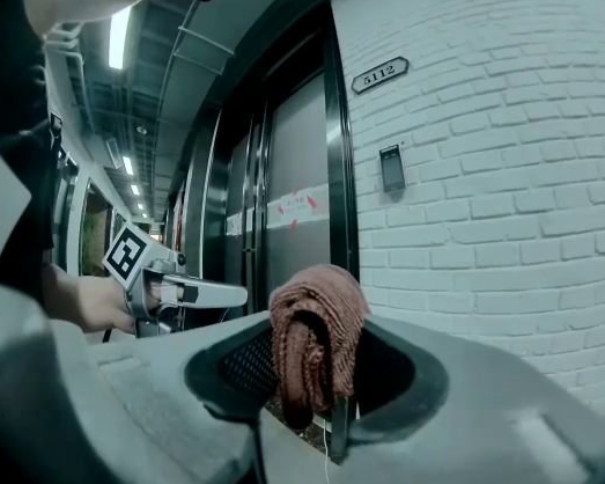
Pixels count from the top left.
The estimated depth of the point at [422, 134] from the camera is 42.0 centimetres.
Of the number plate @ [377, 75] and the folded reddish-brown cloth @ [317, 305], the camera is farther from the number plate.
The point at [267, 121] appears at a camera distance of 137.3 centimetres.
